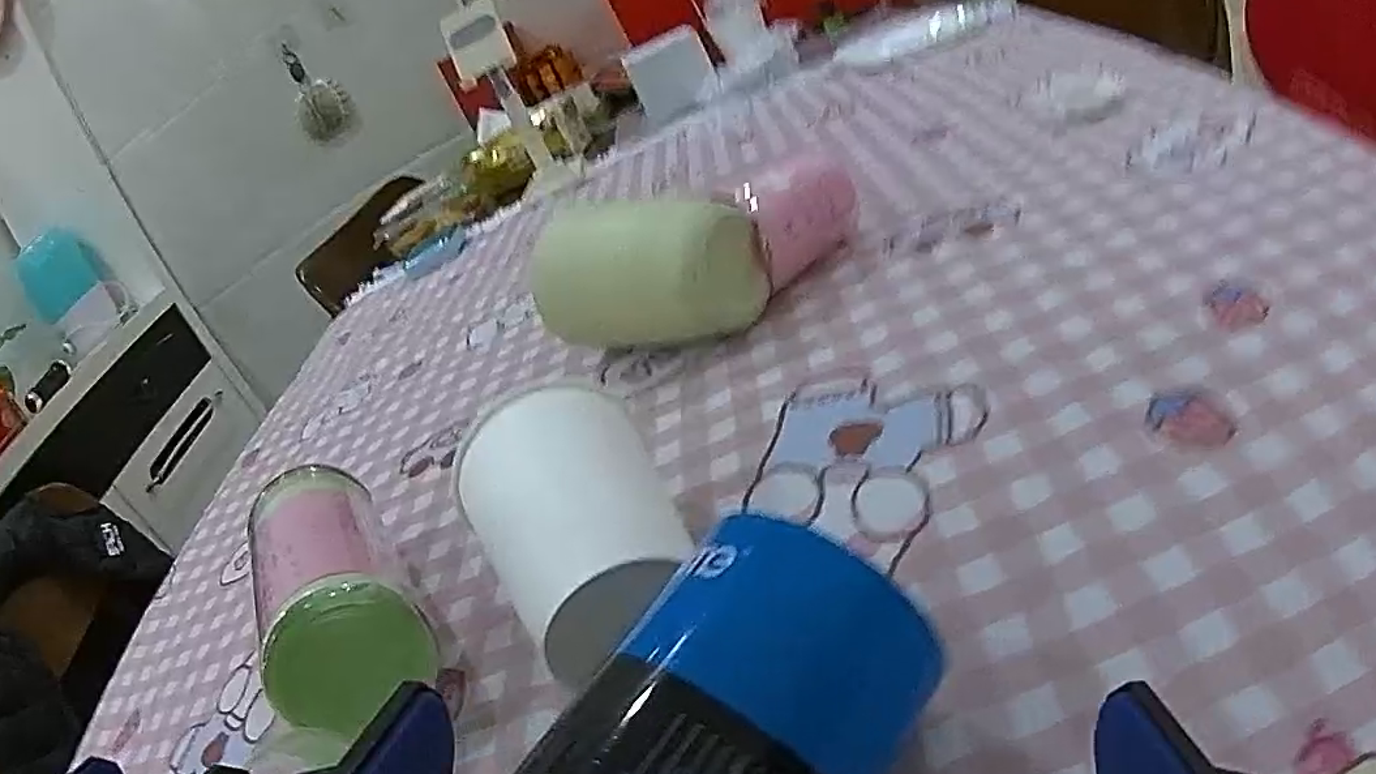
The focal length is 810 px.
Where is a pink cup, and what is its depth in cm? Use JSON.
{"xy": [800, 200], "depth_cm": 37.5}
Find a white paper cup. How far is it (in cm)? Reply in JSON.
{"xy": [561, 494], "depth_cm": 22.4}
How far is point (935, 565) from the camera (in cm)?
22.9
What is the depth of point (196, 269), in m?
1.29
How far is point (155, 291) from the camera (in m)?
1.27
